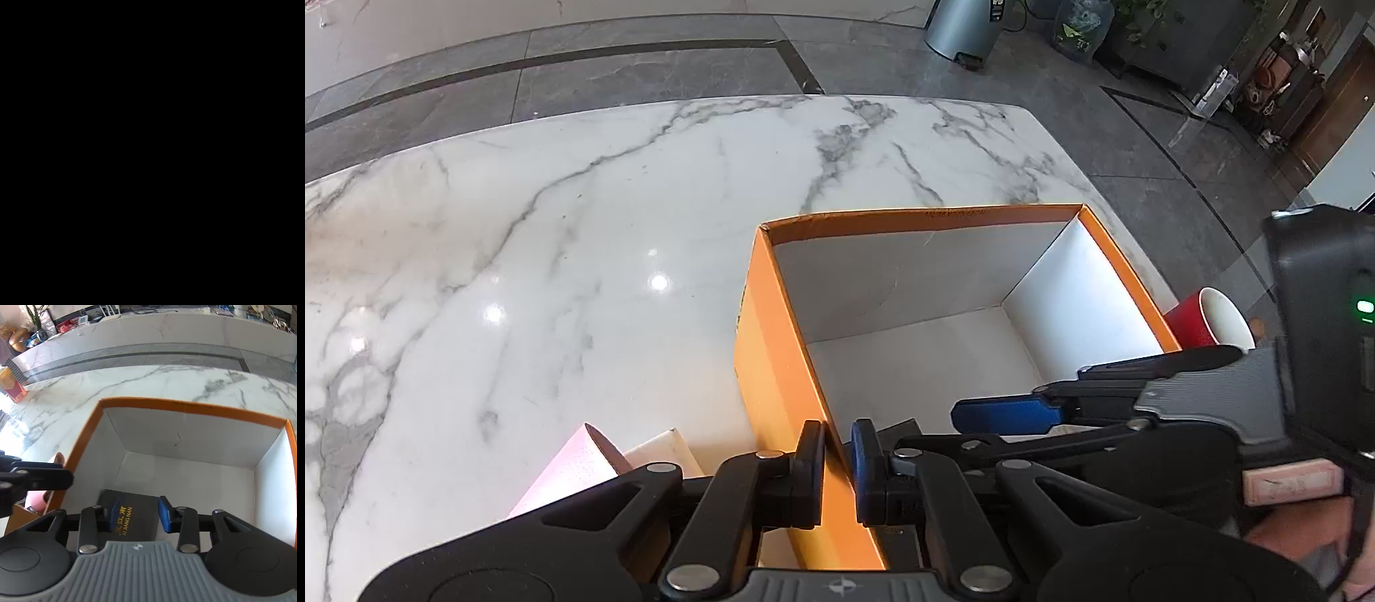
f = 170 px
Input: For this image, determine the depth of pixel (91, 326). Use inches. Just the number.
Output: 50.3
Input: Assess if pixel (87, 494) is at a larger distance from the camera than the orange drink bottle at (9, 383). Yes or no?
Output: no
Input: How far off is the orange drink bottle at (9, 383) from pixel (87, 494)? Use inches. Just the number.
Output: 22.1
